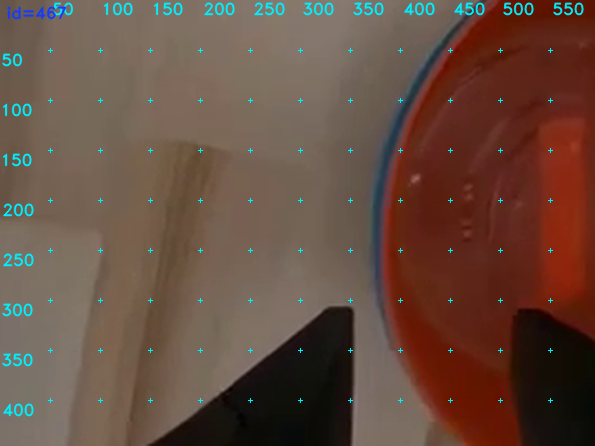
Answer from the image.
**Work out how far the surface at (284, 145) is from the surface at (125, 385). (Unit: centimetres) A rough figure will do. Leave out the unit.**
7

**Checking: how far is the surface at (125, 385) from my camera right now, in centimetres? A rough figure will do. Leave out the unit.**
18

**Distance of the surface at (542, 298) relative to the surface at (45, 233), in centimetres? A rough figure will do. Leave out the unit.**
12

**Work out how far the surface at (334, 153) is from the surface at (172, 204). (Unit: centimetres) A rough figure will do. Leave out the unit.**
4

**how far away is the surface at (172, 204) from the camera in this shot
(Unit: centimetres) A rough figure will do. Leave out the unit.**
17

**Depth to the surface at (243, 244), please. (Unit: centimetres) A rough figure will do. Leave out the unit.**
18

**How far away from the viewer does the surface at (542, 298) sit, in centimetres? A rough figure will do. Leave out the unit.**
18

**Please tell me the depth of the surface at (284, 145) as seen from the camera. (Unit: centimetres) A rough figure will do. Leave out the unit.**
18

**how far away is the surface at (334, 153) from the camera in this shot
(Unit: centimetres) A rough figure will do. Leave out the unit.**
18

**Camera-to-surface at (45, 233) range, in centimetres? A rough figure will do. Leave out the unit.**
17

